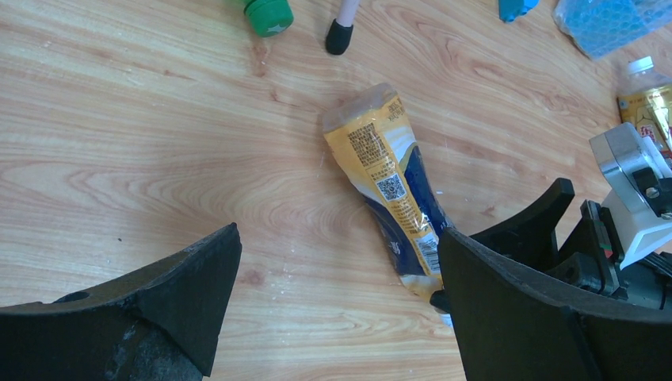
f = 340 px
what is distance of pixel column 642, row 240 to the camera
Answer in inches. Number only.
7.9
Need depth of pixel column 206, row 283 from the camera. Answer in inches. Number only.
4.4
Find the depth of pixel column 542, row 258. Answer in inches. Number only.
11.0
